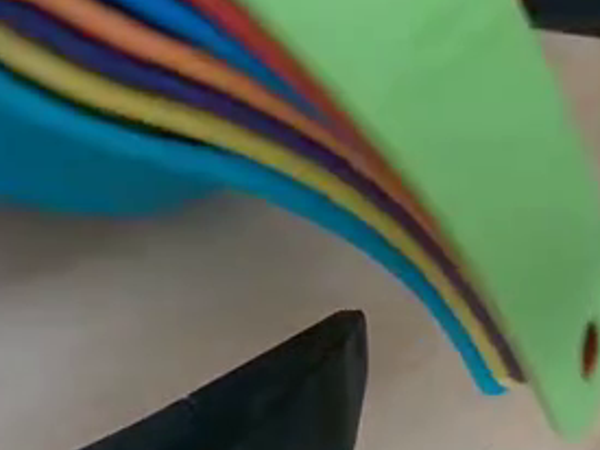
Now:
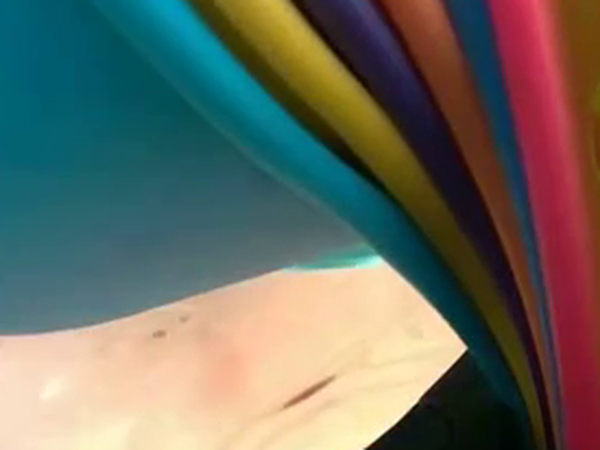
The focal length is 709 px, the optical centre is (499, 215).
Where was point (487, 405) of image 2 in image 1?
on the gripper
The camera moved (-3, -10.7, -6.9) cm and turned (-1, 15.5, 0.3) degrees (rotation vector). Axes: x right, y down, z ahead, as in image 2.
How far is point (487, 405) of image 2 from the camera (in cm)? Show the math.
Same point in image 1: it moves with the camera, so can't triangulate
Depth by eye ~ 7.3 cm
